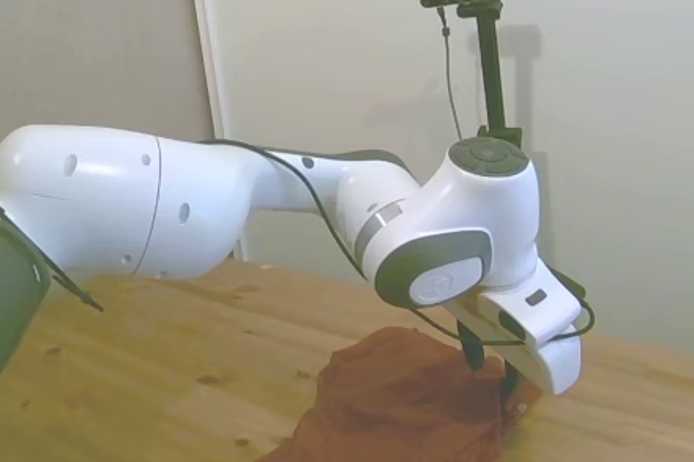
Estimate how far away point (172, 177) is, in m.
0.426
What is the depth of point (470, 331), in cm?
72.1
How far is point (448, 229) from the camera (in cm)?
53.3
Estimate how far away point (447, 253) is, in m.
0.525
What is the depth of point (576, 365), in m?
0.596
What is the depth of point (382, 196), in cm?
57.9
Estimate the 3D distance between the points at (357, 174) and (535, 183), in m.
0.161
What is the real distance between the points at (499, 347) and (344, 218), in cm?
23.1
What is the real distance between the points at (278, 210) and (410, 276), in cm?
14.3
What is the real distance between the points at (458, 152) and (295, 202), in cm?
15.8
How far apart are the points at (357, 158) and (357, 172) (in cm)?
2.3
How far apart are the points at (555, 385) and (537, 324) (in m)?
0.073
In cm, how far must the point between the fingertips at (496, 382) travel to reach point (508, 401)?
3.4
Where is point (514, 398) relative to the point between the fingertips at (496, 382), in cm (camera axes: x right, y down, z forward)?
0.5, 0.4, -4.3
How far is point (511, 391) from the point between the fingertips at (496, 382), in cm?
5.0
